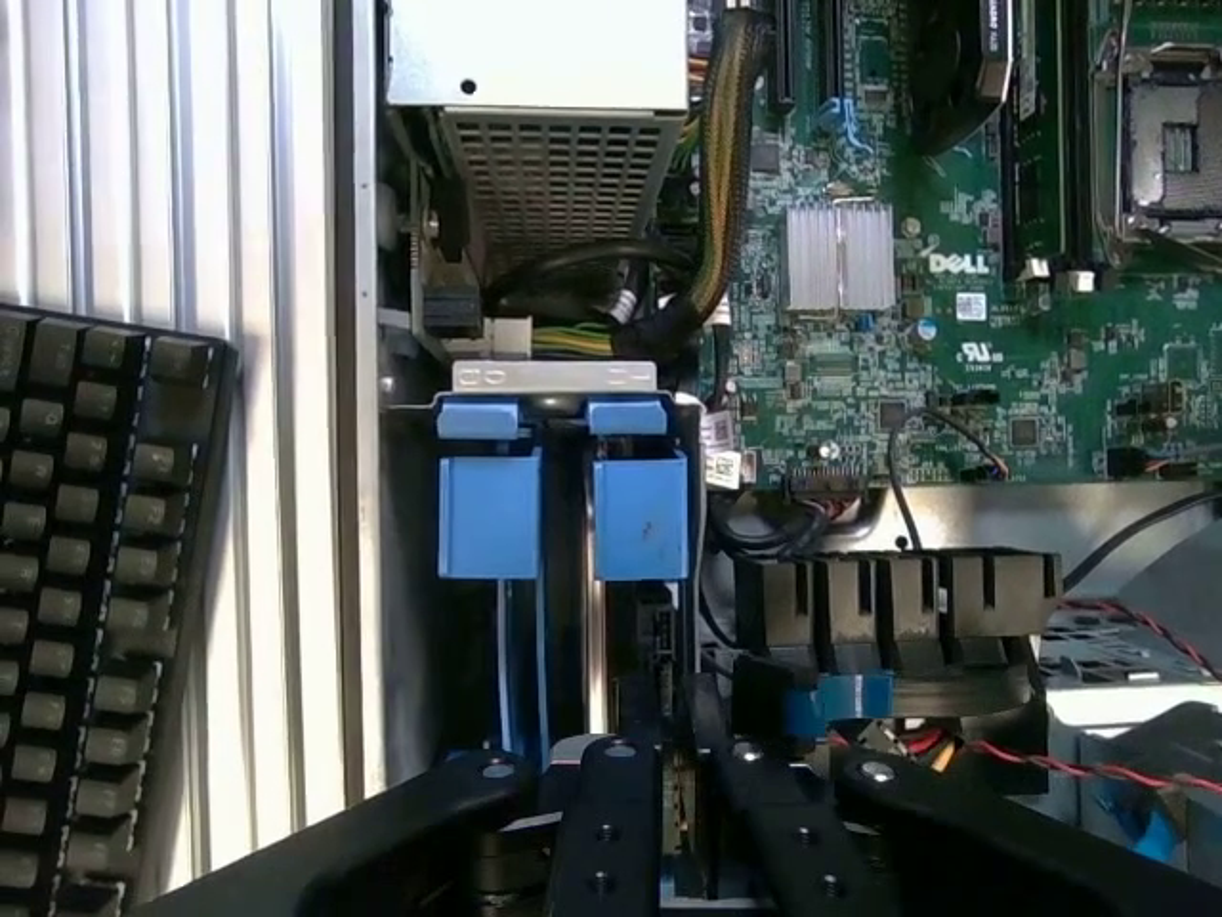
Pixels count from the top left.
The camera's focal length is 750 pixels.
Prompt: Tell me how wide the finned aluminium heatsink at pixel (837,243) is. Measure in m. Use a full sentence.
Response: The real-world width of the finned aluminium heatsink at pixel (837,243) is close to 0.045 metres.

Prompt: Report the point-to-point distance between the motherboard at pixel (1003,277) and the finned aluminium heatsink at pixel (837,243). Measure in m. Use a full sentence.
Response: The actual distance between the motherboard at pixel (1003,277) and the finned aluminium heatsink at pixel (837,243) is close to 0.078 metres.

